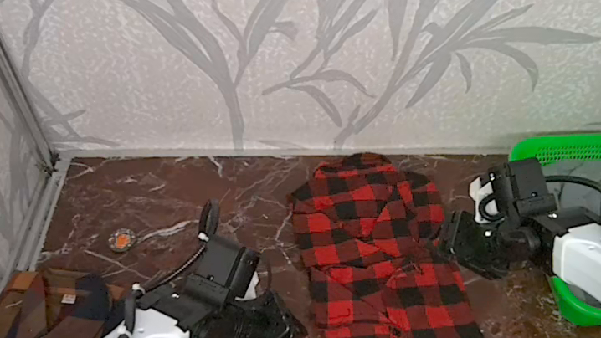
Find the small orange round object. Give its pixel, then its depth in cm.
(120, 240), 110.9 cm
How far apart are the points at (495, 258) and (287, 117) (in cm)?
56.3
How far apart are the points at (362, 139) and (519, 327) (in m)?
0.490
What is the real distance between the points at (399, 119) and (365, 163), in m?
0.114
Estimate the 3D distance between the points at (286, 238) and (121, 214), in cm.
31.8
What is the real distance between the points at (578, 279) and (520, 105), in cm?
64.4
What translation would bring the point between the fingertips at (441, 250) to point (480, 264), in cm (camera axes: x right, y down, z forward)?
3.4, 1.3, -9.6
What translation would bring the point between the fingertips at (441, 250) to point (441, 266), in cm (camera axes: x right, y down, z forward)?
2.0, 3.3, 9.6
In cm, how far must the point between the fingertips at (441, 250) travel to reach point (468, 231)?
10.5
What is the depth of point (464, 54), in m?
1.122
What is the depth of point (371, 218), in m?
1.144
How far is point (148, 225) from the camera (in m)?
1.140
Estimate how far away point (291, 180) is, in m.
1.212
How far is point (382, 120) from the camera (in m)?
1.236
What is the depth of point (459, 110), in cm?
122.4
